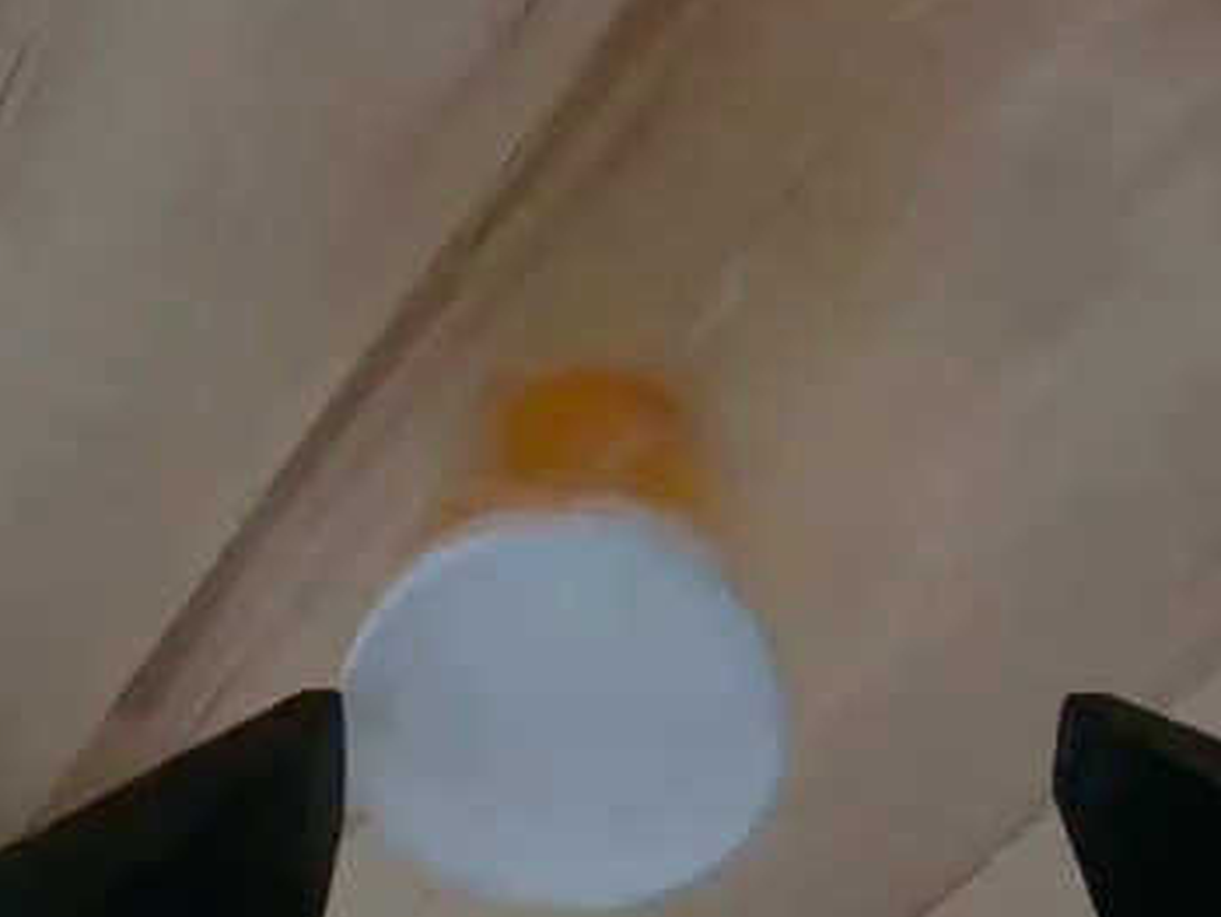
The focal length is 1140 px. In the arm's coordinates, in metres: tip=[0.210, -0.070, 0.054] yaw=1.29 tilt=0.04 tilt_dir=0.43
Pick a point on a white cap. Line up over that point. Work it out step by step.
White cap: at (561, 698)
Going straight down, the gripper lands at: (715, 722)
Gap right in the picture ≈ -0.015 m
Gap up in the picture ≈ 0.003 m
Picture right, in the arm's axes = (cos(yaw), sin(yaw)) = (cos(1.29), sin(1.29)) = (0.277, 0.961)
Picture up, in the arm's axes = (-sin(yaw), cos(yaw)) = (-0.961, 0.277)
Move = gap right · picture right + gap up · picture up = -0.015 · (0.277, 0.961) + 0.003 · (-0.961, 0.277) = (-0.007, -0.014) m
Goal = tip + move = (0.210, -0.070) + (-0.007, -0.014) = (0.203, -0.084) m
Distance to move = √((-0.007)² + (-0.014)²) = 0.016 m
Lined up to begin with (within 0.02 m)? 0.016 < 0.02, so yes
